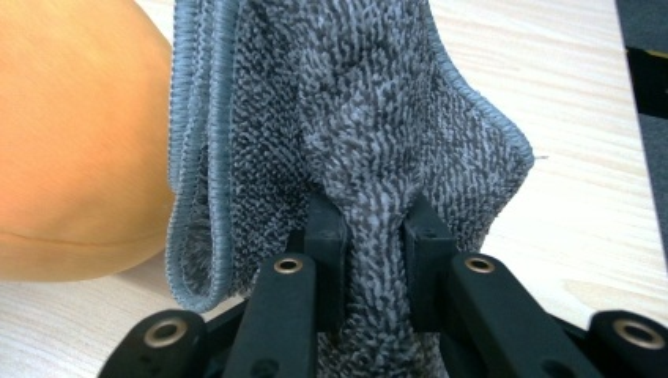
| lens-to-spot at pixel (463, 54) distance | 11 in. |
| shallower of the toy at pixel (79, 134) and the spot at pixel (577, 161) | The toy at pixel (79, 134). |
| distance from camera to the grey cloth at pixel (355, 126) | 3 in. |
| the spot at pixel (40, 353) vs the spot at pixel (77, 180) nearer | The spot at pixel (77, 180). |
| range to the spot at pixel (397, 103) | 3 in. |
